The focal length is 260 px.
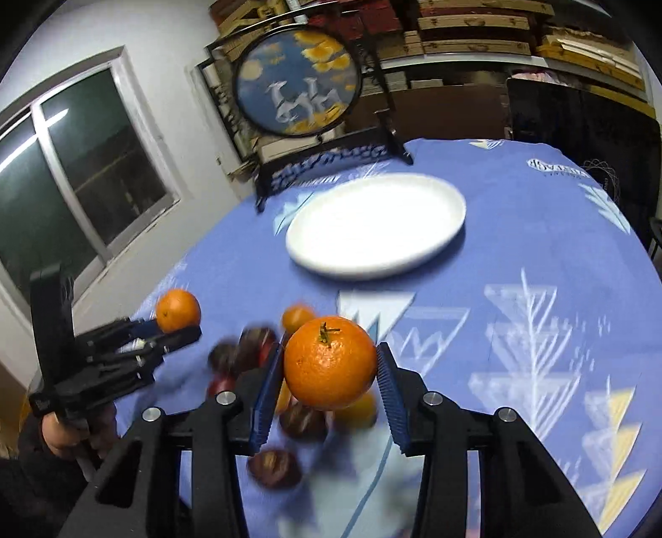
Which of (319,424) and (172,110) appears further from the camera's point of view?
(172,110)

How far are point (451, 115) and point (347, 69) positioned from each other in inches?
31.10

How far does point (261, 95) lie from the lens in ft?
1.632

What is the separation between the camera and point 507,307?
210 millimetres

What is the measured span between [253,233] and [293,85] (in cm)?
36.6

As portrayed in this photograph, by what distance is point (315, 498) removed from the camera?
0.431 feet

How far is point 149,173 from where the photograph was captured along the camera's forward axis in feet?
3.726

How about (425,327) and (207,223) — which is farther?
(207,223)

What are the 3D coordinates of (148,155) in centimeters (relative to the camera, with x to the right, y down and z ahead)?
(-102.9, -65.8, 109.7)

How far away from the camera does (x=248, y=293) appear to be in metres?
0.355

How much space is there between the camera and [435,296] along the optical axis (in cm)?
25.4

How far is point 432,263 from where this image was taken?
29.2cm

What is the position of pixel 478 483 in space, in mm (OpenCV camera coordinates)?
(100, 141, 106)

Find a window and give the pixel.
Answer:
(77, 165)

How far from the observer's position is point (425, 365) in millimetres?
200

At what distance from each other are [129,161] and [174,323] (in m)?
1.435

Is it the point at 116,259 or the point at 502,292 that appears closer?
the point at 502,292

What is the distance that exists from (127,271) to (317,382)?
4.502 feet
